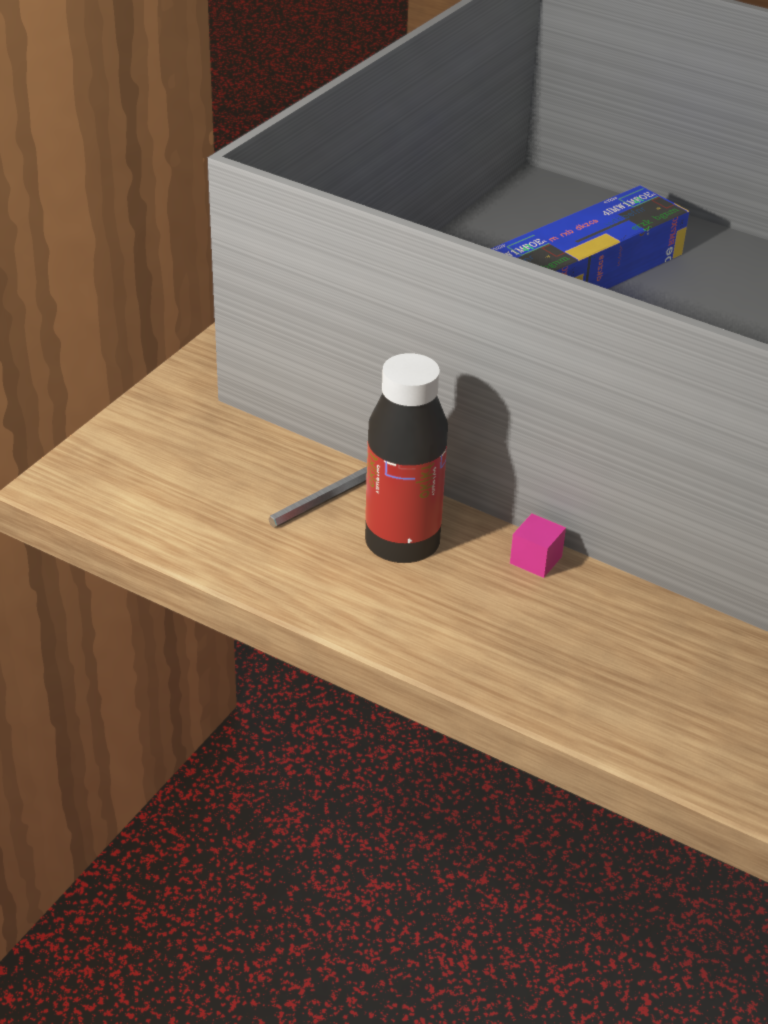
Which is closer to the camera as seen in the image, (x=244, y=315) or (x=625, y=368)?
(x=625, y=368)

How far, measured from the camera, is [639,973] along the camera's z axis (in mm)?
1791

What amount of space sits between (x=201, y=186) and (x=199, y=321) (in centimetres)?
15.1

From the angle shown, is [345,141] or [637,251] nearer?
[345,141]

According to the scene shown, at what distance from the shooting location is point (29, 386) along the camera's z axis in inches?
57.18

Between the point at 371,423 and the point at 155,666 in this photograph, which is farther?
the point at 155,666

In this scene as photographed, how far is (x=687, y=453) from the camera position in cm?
83.4

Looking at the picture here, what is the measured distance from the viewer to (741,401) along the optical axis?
0.80 meters

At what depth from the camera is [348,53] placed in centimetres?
366.6

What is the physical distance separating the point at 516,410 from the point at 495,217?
362 mm

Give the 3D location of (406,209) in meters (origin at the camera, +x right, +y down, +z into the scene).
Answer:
(0.016, -0.214, 1.130)

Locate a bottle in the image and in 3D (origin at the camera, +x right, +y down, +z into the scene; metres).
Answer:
(406,462), at (0.012, -0.027, 0.857)

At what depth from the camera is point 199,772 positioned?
2.00 metres

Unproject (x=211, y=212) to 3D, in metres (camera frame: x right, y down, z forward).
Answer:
(-0.101, -0.175, 0.932)

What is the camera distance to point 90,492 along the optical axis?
0.94 m

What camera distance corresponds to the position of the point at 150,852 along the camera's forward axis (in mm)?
1900

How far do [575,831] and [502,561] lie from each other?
3.641 feet

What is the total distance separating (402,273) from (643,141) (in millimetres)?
405
